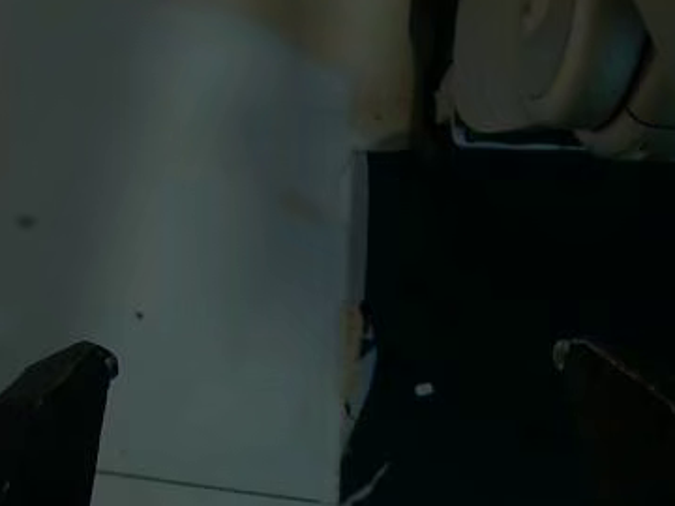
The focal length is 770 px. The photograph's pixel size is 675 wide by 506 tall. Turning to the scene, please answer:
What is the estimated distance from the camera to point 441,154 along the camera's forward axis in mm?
626

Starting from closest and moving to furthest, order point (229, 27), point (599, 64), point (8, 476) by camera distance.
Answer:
point (8, 476), point (599, 64), point (229, 27)

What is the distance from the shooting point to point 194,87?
0.615 metres

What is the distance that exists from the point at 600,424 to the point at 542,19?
151mm

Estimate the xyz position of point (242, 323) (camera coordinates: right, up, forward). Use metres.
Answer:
(-0.087, -0.065, 0.697)

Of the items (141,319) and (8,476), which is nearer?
(8,476)

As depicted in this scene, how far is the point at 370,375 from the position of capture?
2.244 feet

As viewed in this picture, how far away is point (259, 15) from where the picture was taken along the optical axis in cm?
58.3

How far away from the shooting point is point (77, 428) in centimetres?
9.5

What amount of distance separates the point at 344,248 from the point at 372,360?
0.408 feet

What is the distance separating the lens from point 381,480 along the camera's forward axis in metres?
0.762

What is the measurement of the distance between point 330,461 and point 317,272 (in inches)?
7.86

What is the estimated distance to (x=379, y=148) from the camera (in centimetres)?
62.0

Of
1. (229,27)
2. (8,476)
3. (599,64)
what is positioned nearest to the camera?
(8,476)

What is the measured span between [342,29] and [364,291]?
0.216 meters

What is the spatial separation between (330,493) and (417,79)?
0.411 m

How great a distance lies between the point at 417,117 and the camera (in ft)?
1.979

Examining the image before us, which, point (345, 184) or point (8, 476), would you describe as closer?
point (8, 476)

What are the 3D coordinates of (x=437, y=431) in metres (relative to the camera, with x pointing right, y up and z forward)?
(0.095, -0.172, 0.737)

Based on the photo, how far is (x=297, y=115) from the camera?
614mm

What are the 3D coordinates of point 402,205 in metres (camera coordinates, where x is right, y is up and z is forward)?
(0.053, 0.039, 0.641)

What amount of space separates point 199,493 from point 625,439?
29.43 inches

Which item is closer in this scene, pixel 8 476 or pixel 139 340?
pixel 8 476
